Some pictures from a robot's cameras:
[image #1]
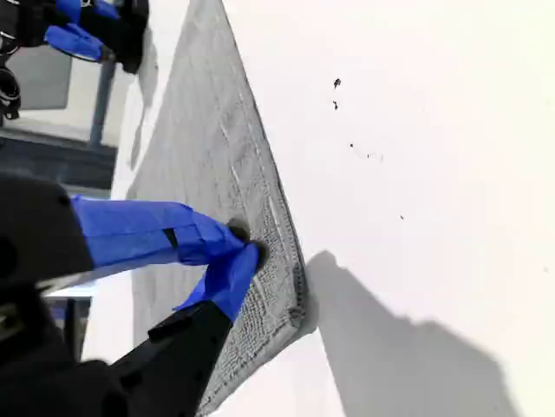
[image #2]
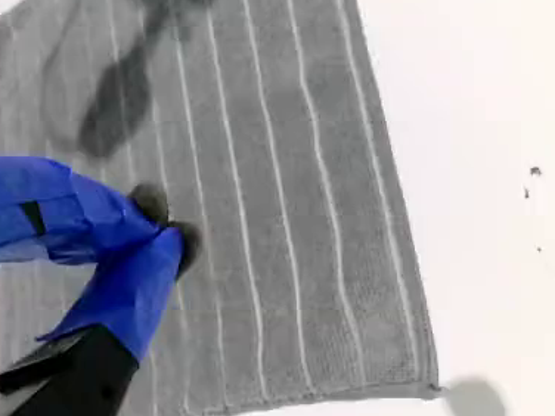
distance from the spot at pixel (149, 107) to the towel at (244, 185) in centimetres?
8.7 cm
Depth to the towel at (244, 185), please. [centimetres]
33.0 cm
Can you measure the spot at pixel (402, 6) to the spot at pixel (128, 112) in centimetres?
17.4 cm
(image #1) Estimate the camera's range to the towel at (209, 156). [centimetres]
27.9 cm
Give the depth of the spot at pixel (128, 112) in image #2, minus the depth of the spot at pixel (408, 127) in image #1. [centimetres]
26.4 cm
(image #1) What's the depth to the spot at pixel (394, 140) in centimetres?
12.8 cm
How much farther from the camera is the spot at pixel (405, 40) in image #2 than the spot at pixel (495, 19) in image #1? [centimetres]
18.5 cm
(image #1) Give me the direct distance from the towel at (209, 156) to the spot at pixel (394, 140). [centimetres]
17.5 cm
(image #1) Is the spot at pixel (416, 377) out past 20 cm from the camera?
nope
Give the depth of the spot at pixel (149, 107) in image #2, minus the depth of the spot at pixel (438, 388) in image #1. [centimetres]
27.3 cm
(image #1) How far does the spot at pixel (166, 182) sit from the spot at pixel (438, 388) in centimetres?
32.5 cm
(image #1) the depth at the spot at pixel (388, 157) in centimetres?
12.9 cm
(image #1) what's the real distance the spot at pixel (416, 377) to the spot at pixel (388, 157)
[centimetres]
6.7 cm
